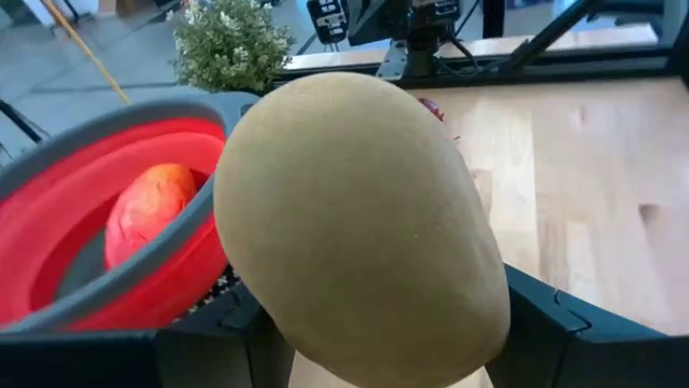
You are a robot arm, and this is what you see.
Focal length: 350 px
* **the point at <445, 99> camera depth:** 60 cm
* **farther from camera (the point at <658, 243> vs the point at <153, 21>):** the point at <153, 21>
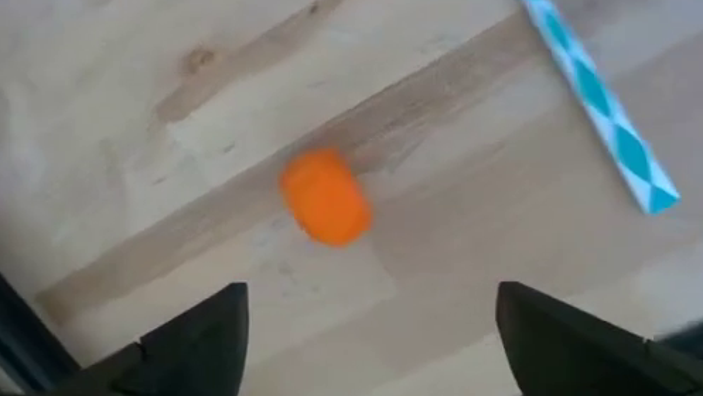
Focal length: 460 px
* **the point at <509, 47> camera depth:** 20 cm
